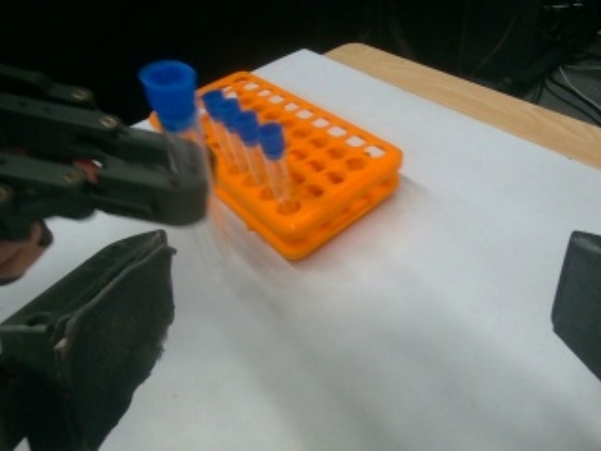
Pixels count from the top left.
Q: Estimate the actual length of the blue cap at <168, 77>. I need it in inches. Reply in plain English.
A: The true length of the blue cap at <168, 77>, not its pixel size, is 0.9 in.
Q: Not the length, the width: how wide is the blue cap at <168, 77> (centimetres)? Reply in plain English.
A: The estimated width of the blue cap at <168, 77> is 1.5 cm.
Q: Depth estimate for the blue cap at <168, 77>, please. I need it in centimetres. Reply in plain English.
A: From where the picture was taken, the blue cap at <168, 77> is about 13.7 cm away.
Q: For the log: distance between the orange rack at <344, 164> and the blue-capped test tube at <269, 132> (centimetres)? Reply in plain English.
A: A straight line from the orange rack at <344, 164> to the blue-capped test tube at <269, 132> would be 9.1 cm long.
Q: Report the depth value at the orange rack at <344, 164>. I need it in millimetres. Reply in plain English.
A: The camera is separated from the orange rack at <344, 164> by 324 mm.
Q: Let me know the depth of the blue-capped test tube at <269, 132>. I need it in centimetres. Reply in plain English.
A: Looking through the camera, the blue-capped test tube at <269, 132> is about 24.8 cm away.
